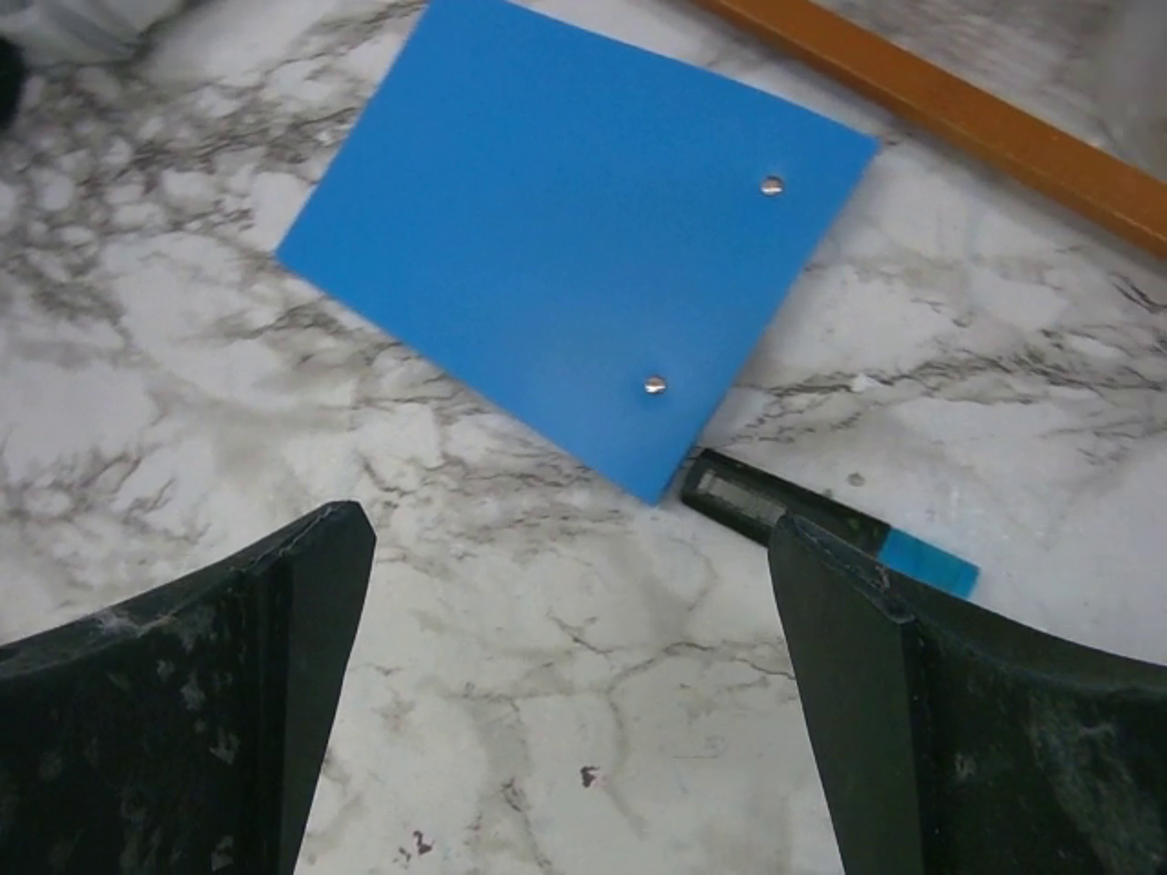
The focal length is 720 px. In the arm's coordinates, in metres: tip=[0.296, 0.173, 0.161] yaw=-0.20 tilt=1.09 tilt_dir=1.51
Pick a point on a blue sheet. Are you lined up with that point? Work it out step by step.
Blue sheet: at (540, 208)
Where the gripper would land if lowered vertically: (675, 559)
Offset right in the image ~ -0.047 m
Offset up in the image ~ 0.148 m
Image right, in the arm's axes = (cos(yaw), sin(yaw)) = (cos(-0.20), sin(-0.20)) = (0.980, -0.199)
Image up, in the arm's axes = (-sin(yaw), cos(yaw)) = (0.199, 0.980)
Move = offset right * image right + offset up * image up = -0.047 * (0.980, -0.199) + 0.148 * (0.199, 0.980) = (-0.017, 0.154) m
Goal = tip + move = (0.296, 0.173) + (-0.017, 0.154) = (0.279, 0.327) m
Length of the move = sqrt((-0.017)**2 + 0.154**2) = 0.155 m
Lined up (within 0.02 m)? 0.155 >= 0.02, so no
